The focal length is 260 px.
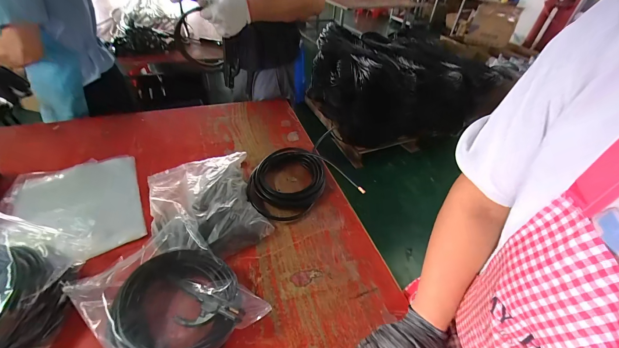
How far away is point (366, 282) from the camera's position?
590 mm

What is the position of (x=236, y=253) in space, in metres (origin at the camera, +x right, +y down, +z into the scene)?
(-0.171, 0.186, 0.615)

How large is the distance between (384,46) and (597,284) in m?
1.853

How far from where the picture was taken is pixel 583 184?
19.2 cm

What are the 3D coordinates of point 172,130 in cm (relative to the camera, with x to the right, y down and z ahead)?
(-49.2, -15.5, 93.8)

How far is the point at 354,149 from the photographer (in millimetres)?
1864

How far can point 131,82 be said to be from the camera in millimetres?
2335

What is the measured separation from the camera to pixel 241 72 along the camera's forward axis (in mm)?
1109

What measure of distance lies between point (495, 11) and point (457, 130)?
1050 mm

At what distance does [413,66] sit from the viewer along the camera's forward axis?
1.611 metres

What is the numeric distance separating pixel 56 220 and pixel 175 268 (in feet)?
1.072

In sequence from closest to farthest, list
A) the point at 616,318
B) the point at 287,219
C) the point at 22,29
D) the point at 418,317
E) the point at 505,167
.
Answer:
the point at 616,318 → the point at 505,167 → the point at 418,317 → the point at 287,219 → the point at 22,29

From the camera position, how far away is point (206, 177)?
72.6 cm

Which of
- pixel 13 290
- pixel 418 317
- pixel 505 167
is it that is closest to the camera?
pixel 505 167

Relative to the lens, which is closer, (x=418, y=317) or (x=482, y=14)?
(x=418, y=317)

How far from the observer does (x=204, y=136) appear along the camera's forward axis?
95.8cm

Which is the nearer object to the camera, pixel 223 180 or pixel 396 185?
pixel 223 180

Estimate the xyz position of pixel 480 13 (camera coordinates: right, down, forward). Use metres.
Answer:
(1.340, -1.259, 2.055)

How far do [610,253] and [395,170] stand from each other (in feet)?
5.782

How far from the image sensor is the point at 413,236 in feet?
5.398

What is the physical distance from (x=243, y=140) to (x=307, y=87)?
1443mm

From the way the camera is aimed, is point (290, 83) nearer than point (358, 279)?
No

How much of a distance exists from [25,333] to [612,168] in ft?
2.651
